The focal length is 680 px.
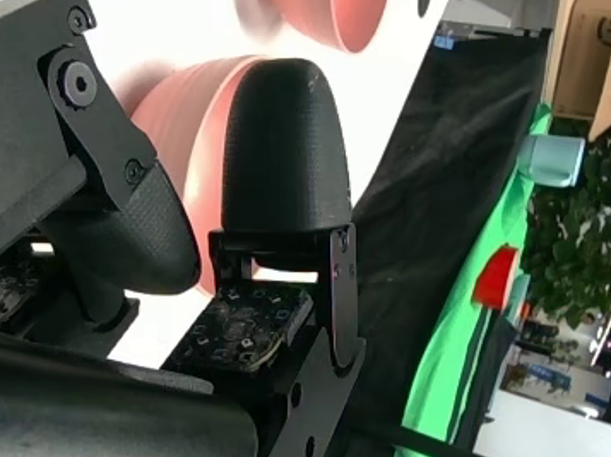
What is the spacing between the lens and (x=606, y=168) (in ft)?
11.037

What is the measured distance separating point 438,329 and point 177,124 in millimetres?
733

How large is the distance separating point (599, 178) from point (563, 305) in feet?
2.142

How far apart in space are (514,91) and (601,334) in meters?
4.446

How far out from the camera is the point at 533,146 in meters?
1.069

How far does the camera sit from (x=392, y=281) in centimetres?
96.0

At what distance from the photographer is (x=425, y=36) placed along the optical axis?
834 millimetres

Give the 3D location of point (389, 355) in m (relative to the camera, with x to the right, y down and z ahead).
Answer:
(0.119, 0.181, 0.962)

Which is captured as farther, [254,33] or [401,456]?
[401,456]

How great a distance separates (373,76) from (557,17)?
124.8 cm

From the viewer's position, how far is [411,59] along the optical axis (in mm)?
803

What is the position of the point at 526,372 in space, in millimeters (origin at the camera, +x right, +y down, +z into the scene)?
(1653, 1082, 5097)

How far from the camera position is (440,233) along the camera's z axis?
981 mm

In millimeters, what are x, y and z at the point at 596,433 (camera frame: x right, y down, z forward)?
(767, 543, 1787)

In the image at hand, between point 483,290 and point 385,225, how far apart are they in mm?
171

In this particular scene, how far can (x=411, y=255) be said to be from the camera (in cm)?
96.9

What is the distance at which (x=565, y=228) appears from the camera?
330.3 cm

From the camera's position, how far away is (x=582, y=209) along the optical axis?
10.866 feet

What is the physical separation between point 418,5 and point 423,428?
1.909 feet
